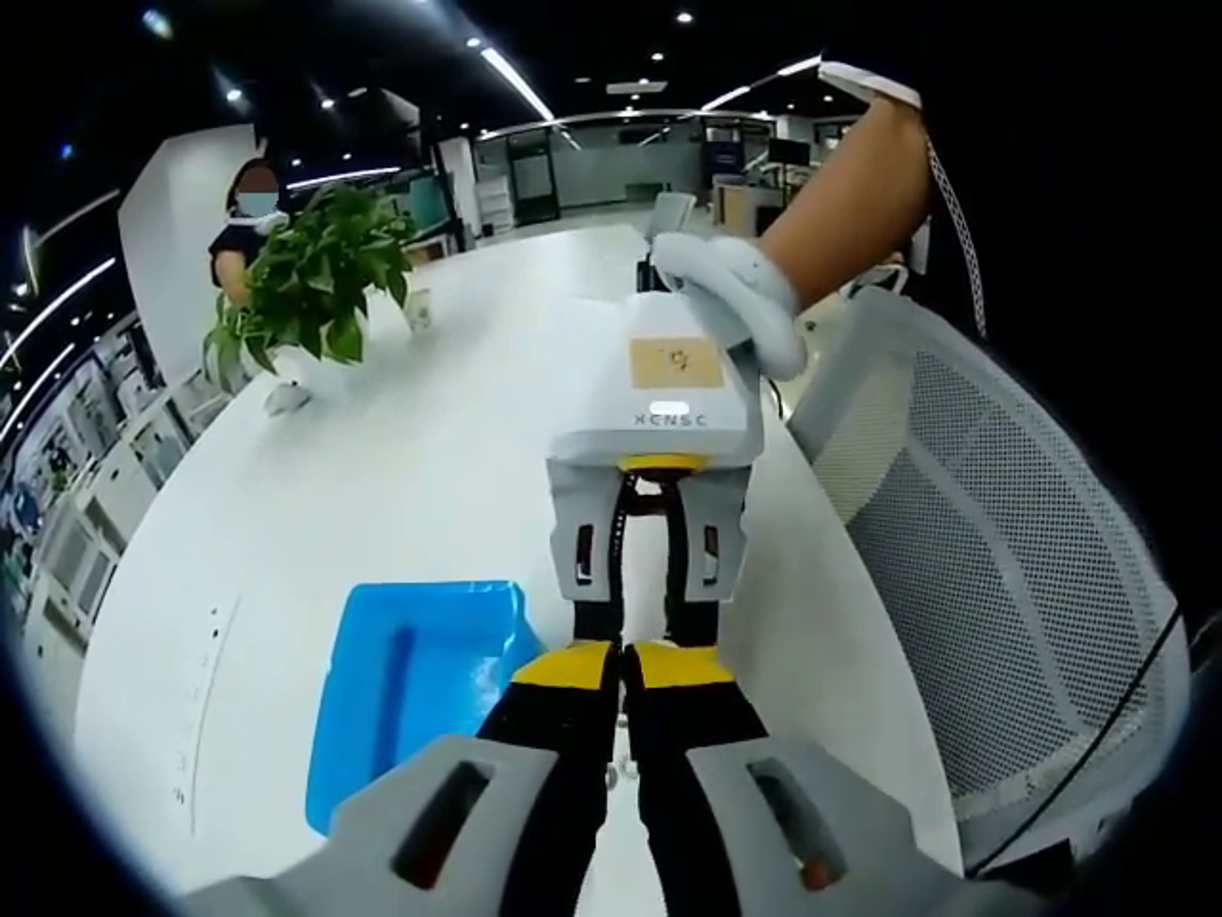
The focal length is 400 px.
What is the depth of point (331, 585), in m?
0.273
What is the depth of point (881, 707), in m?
0.169
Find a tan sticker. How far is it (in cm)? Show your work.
Position in the image: (663, 362)
Edges: (631, 363), (720, 363)
Apparent size = 720 − 631 = 89 px
Physical size ≈ 2.5 cm
Distance from the camera = focal length × physical size ÷ apparent size = 400 × 2.5 ÷ 89 = 11.2 cm
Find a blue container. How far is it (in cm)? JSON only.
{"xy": [426, 658], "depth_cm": 22.5}
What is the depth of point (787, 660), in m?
0.207
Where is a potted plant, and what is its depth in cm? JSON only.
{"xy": [316, 266], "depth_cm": 36.3}
